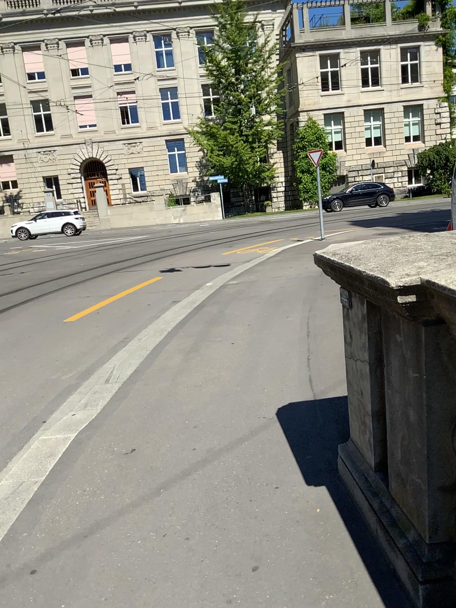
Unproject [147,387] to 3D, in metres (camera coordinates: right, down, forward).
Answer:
(-0.62, 0.64, 3.81)

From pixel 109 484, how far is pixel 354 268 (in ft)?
5.50

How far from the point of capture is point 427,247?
171 centimetres

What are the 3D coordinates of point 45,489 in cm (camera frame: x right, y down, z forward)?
(-92, 94, 253)

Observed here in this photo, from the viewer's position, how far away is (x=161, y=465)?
2.63 m

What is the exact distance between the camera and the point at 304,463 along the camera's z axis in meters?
2.50

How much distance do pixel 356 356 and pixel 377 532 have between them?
638 millimetres

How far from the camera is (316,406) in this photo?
3.13m

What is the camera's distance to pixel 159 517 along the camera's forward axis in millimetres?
2207

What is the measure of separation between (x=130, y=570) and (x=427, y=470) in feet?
3.82

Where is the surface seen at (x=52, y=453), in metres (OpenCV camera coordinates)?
(-1.11, 0.95, 3.18)

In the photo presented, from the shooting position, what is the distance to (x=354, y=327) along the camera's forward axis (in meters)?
1.95

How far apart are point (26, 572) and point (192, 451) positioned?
993mm

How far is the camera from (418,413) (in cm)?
148

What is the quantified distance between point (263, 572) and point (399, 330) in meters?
1.02

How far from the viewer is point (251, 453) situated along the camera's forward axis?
2633 mm

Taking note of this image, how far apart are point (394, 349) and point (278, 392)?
1963mm

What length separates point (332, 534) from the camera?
197cm

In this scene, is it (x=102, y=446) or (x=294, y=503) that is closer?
(x=294, y=503)
